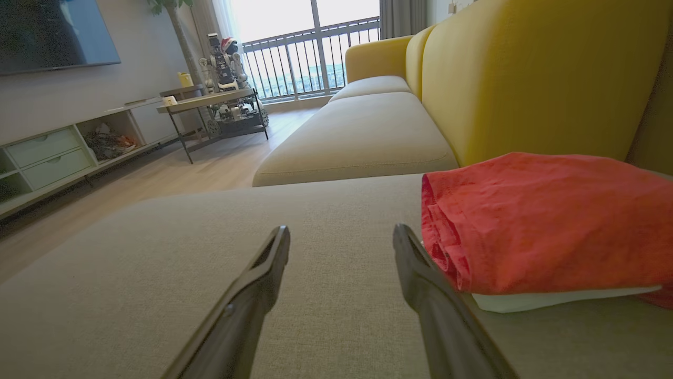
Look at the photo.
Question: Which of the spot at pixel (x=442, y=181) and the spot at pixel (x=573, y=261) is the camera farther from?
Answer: The spot at pixel (x=442, y=181).

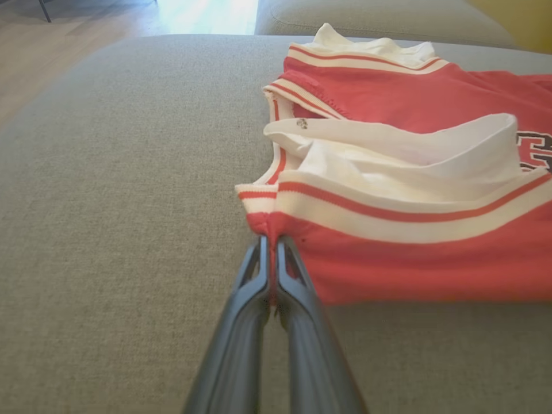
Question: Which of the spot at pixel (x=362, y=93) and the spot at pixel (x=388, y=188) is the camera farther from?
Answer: The spot at pixel (x=362, y=93).

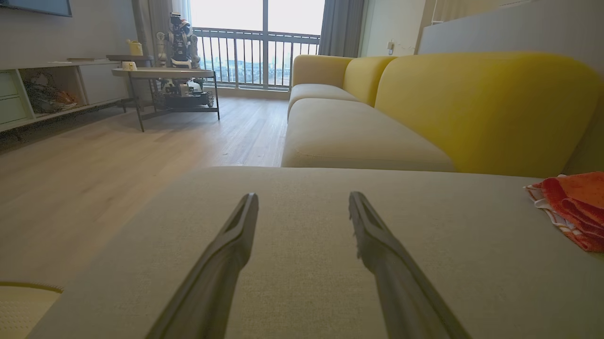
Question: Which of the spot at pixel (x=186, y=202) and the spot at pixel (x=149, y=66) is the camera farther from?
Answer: The spot at pixel (x=149, y=66).

